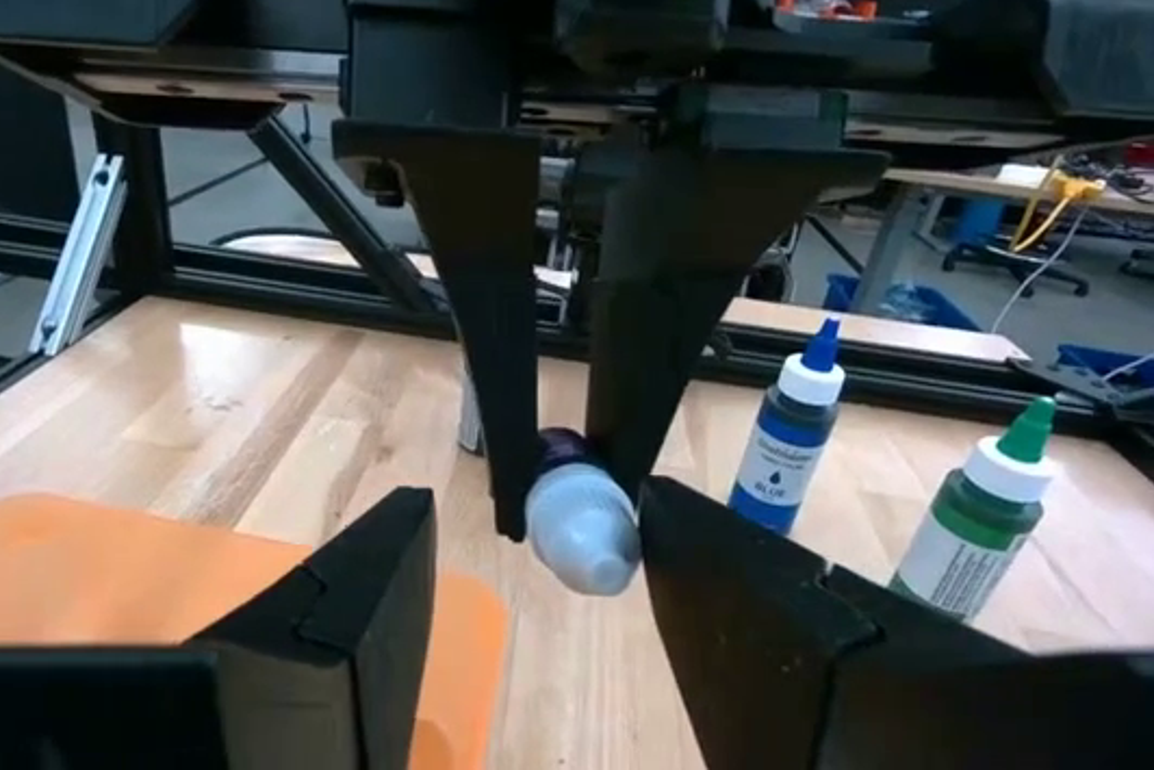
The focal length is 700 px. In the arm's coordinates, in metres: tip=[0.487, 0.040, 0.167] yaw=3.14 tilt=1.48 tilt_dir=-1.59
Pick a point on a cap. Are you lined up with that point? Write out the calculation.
Cap: pixel (582, 530)
Where the gripper would land if lowered straight down: (535, 541)
Error right in the picture: about 0.007 m
Error up in the picture: about -0.003 m
Picture right, in the arm's axes = (cos(yaw), sin(yaw)) = (cos(3.14), sin(3.14)) = (-1.000, 0.002)
Picture up, in the arm's axes = (-sin(yaw), cos(yaw)) = (-0.002, -1.000)
Move = error right * picture right + error up * picture up = 0.007 * (-1.000, 0.002) + (-0.003) * (-0.002, -1.000) = (-0.007, 0.003) m
Goal = tip + move = (0.487, 0.040) + (-0.007, 0.003) = (0.480, 0.043) m
Distance to move = sqrt((-0.007)^2 + 0.003^2) = 0.008 m
Lined up (within 0.02 m)? 0.008 < 0.02, so yes
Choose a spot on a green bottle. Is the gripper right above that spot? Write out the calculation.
Green bottle: pixel (983, 530)
Where the gripper would land if lowered straight down: (535, 541)
Error right in the picture: about 0.203 m
Error up in the picture: about 0.133 m
Picture right, in the arm's axes = (cos(yaw), sin(yaw)) = (cos(3.14), sin(3.14)) = (-1.000, 0.002)
Picture up, in the arm's axes = (-sin(yaw), cos(yaw)) = (-0.002, -1.000)
Move = error right * picture right + error up * picture up = 0.203 * (-1.000, 0.002) + 0.133 * (-0.002, -1.000) = (-0.203, -0.133) m
Goal = tip + move = (0.487, 0.040) + (-0.203, -0.133) = (0.284, -0.093) m
Distance to move = sqrt((-0.203)^2 + (-0.133)^2) = 0.243 m
Lined up (within 0.02 m)? 0.243 >= 0.02, so no
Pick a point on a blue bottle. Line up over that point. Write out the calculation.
Blue bottle: pixel (790, 443)
Where the gripper would land if lowered straight down: (535, 541)
Error right in the picture: about 0.151 m
Error up in the picture: about 0.197 m
Picture right, in the arm's axes = (cos(yaw), sin(yaw)) = (cos(3.14), sin(3.14)) = (-1.000, 0.002)
Picture up, in the arm's axes = (-sin(yaw), cos(yaw)) = (-0.002, -1.000)
Move = error right * picture right + error up * picture up = 0.151 * (-1.000, 0.002) + 0.197 * (-0.002, -1.000) = (-0.151, -0.197) m
Goal = tip + move = (0.487, 0.040) + (-0.151, -0.197) = (0.336, -0.157) m
Distance to move = sqrt((-0.151)^2 + (-0.197)^2) = 0.248 m
Lined up before the move (within 0.02 m)? 0.248 >= 0.02, so no
